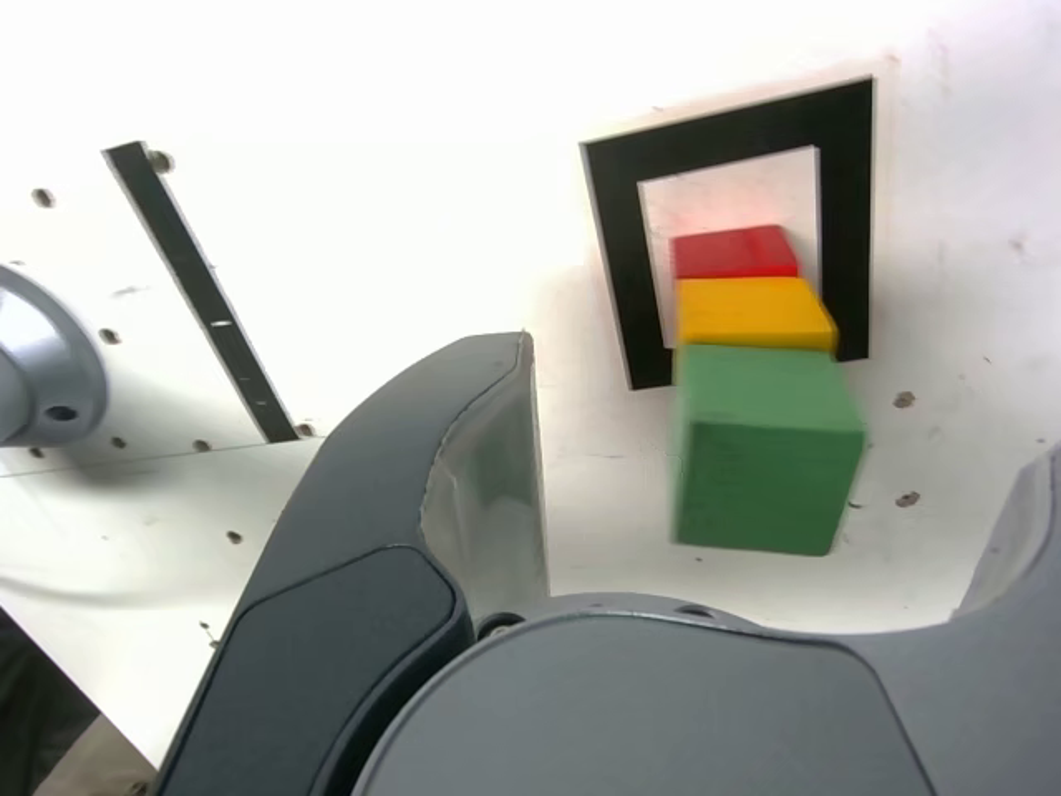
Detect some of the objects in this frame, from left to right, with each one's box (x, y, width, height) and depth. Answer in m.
- red cube: [670, 226, 129, 53]; 0.220 m
- green cube: [675, 345, 190, 211]; 0.146 m
- yellow cube: [676, 277, 161, 76]; 0.187 m

